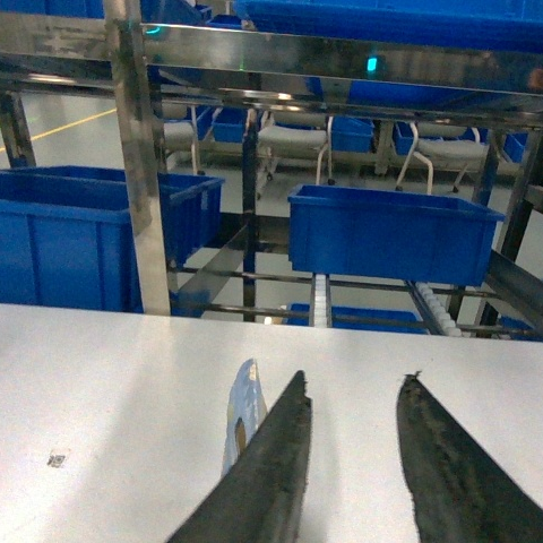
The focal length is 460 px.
Aligning the TCP with the bag @ x=240, y=424 requires a shift to the left.
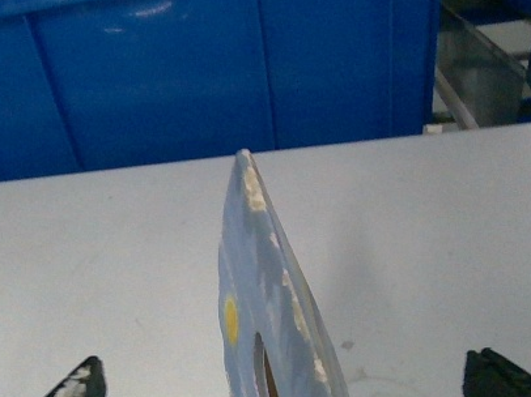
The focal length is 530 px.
Aligning the TCP with the blue bin @ x=205, y=54 requires a shift to the left.
